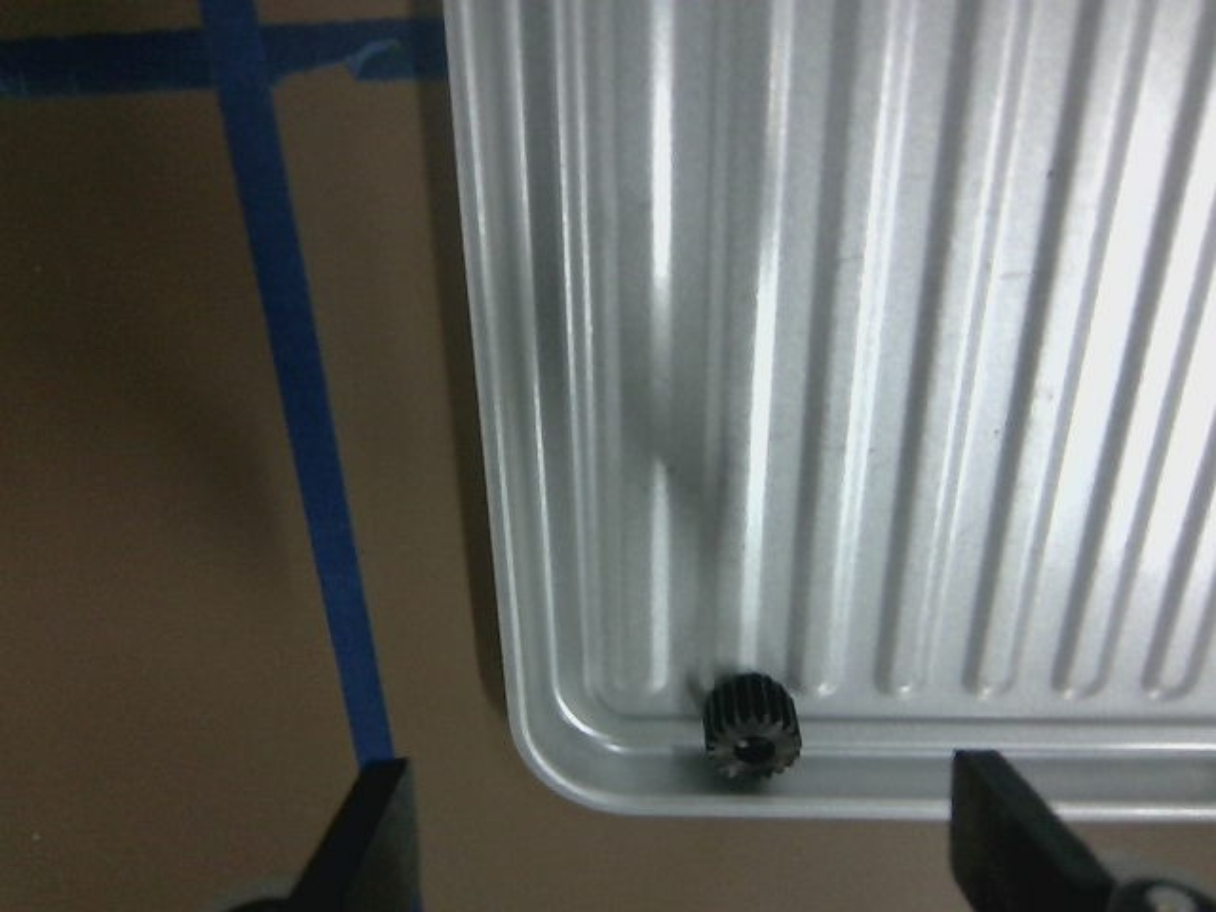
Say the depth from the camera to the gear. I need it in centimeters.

The gear sits about 20.3 centimetres away.

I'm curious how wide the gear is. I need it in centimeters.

2.0 centimetres or so.

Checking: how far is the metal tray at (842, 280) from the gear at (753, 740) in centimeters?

That's roughly 10.5 centimetres.

